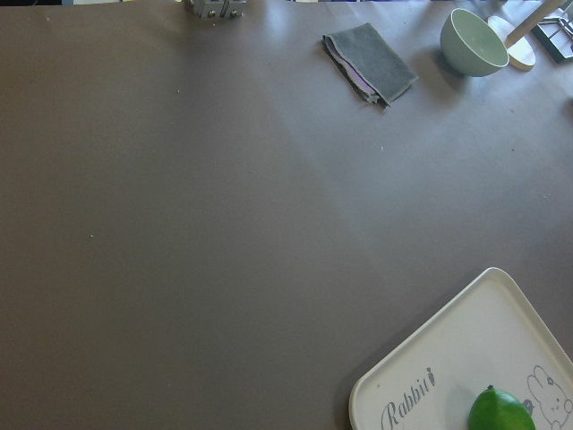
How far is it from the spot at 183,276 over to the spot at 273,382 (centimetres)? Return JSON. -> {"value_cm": 11.5}
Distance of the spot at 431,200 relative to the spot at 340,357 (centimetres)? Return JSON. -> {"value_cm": 26.2}
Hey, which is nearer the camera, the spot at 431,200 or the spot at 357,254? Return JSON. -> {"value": "spot at 357,254"}
